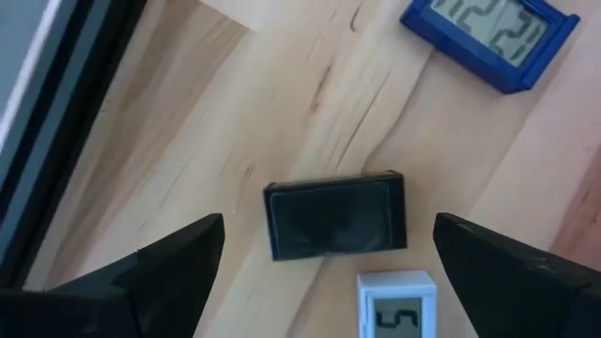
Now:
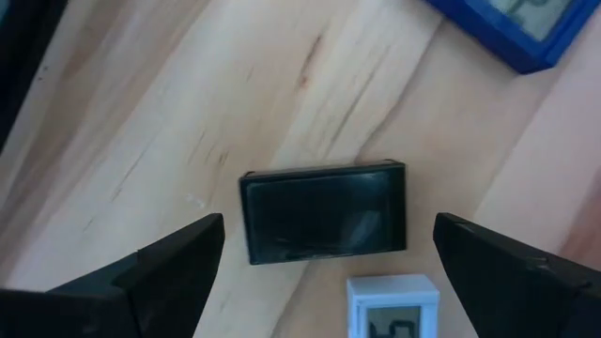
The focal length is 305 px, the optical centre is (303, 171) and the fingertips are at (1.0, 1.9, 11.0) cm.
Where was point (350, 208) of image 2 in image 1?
[356, 213]
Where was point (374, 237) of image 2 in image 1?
[378, 237]
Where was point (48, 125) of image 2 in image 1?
[109, 147]
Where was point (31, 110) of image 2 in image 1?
[96, 135]
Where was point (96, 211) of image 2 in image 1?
[146, 217]
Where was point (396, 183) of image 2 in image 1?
[396, 191]
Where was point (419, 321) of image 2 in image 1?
[420, 311]
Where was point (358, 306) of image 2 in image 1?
[366, 297]
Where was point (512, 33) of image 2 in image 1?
[492, 60]
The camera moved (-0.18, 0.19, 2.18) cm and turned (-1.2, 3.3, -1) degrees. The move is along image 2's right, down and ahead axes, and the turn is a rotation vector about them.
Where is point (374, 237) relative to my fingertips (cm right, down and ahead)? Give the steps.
Match in image 1: (378, 237)
Lens distortion: small
Corrected for the turn = (378, 237) rotated by (1.2, -3.3, 1) degrees = (358, 231)
Disparity in x = 358 - 374 = -16 px
Pixels from centre = 358 - 303 = 55 px
Depth = (focal length * move right - pixels from centre * move ahead) / disparity = (305 * (-0.18) - 55 * 2.18) / (-16) = (-54.9 - 119.9) / (-16) = -174.8 / (-16) = 10.9 cm
Right of the camera = (x - centre x) * depth / focal length = (374 - 303) * 10.9 / 305 = 2.5 cm
Down from the camera = (y - centre y) * depth / focal length = (237 - 171) * 10.9 / 305 = 2.4 cm
From the fingertips = (right, down, depth) - fingertips = (2.5, 2.4, 10.9) - (1.0, 1.9, 11.0) = (1.5, 0.5, -0.1) cm
Between the fingers? yes
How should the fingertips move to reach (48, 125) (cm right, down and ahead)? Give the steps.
Match in image 1: (109, 147)
Lens distortion: small
Corrected for the turn = (109, 147) rotated by (1.2, -3.3, 1) degrees = (83, 136)
Disparity in x = 83 - 48 = 35 px
Pixels from centre = 83 - 303 = -220 px
Depth = (focal length * move right - pixels from centre * move ahead) / disparity = (305 * (-0.18) - (-220) * 2.18) / 35 = (-54.9 - (-479.6)) / 35 = 424.7 / 35 = 12.1 cm
Right of the camera ≈ -10.3 cm
Down from the camera ≈ -1.9 cm
From the fingertips = (right, down, depth) - fingertips = (-10.3, -1.9, 12.1) - (1.0, 1.9, 11.0) = (-11.3, -3.8, 1.1) cm
Between the fingers? no
